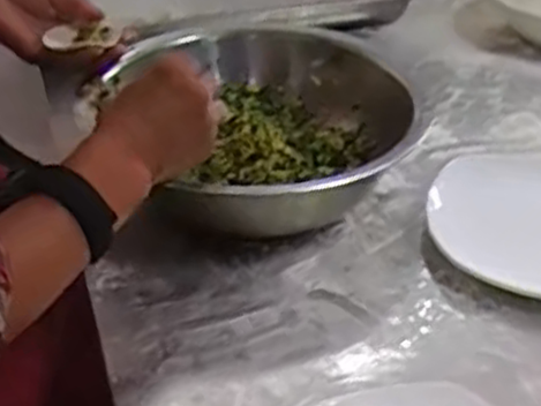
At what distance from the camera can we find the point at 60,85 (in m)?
0.93

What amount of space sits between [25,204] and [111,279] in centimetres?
15.9

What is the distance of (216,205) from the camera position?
62.7 centimetres

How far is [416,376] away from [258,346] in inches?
4.22

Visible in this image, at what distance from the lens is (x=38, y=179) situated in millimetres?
539

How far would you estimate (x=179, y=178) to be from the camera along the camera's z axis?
2.006 feet

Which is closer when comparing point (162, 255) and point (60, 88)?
point (162, 255)

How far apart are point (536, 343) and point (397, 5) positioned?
0.55m

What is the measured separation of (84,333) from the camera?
0.70 metres

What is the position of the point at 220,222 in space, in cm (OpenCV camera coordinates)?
(-3.7, 1.4, 65.2)

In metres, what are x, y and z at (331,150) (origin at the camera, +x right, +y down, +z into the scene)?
(0.054, -0.046, 0.774)

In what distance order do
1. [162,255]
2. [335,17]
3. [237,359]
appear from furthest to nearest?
[335,17] → [162,255] → [237,359]

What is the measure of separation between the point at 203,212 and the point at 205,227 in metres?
0.02

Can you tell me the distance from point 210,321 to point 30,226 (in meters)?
0.17

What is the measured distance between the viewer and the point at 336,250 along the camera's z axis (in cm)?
69.1

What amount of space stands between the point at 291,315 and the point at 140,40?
0.30 meters

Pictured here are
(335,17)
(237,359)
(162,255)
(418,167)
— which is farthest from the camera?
(335,17)

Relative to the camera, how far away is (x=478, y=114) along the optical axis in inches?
34.51

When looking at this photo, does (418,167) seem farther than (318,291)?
Yes

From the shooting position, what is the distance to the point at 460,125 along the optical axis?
0.87 metres

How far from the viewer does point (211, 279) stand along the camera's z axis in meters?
0.65

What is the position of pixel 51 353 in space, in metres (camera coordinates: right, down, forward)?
(-0.178, 0.122, 0.697)

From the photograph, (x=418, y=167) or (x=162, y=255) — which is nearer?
(x=162, y=255)
